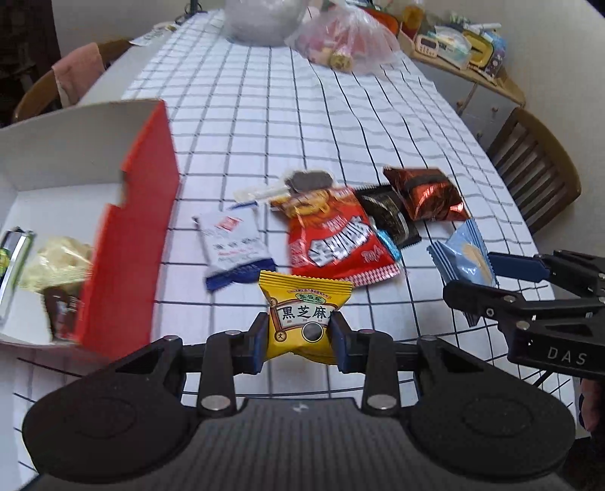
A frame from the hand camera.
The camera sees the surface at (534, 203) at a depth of 0.767 m.
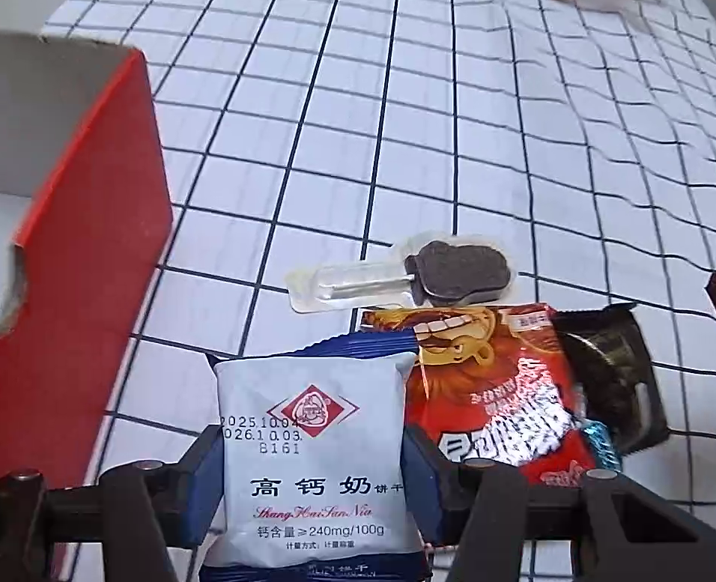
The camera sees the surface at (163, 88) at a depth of 0.323 m.
